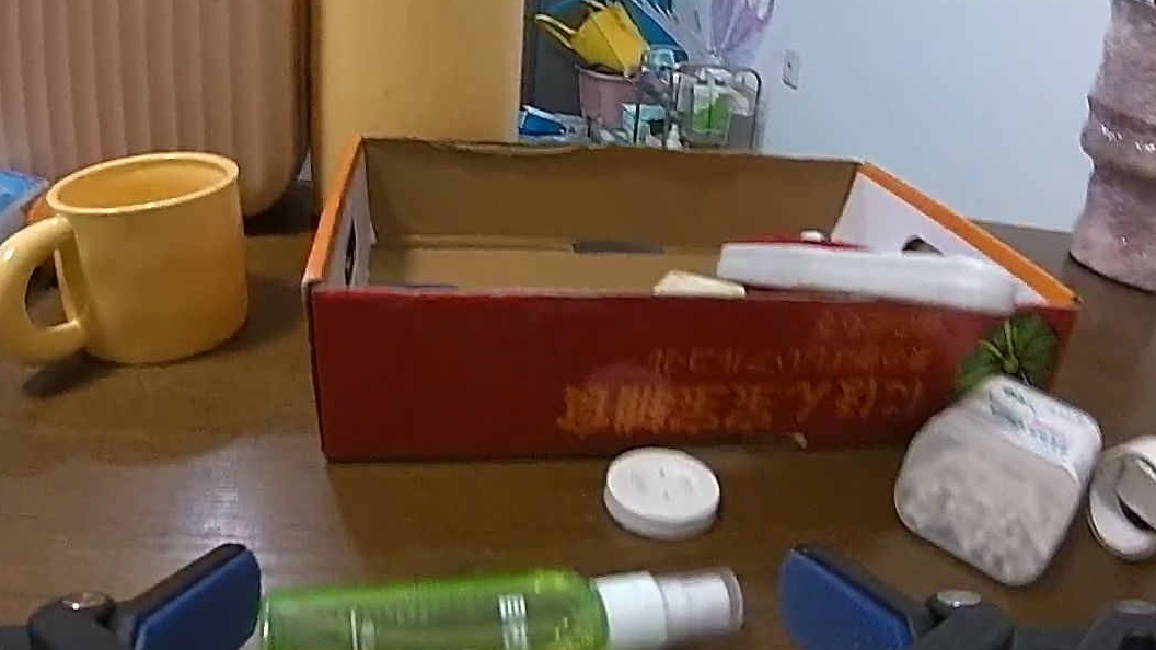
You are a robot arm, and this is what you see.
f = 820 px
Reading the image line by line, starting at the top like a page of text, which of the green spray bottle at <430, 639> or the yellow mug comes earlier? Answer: the yellow mug
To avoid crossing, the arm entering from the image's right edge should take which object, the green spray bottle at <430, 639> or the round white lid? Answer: the round white lid
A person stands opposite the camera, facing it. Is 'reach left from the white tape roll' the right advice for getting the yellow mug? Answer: no
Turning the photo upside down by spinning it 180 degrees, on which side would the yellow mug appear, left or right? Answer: right
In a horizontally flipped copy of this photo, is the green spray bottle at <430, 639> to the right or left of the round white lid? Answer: right
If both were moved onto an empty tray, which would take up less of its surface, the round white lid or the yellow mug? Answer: the round white lid
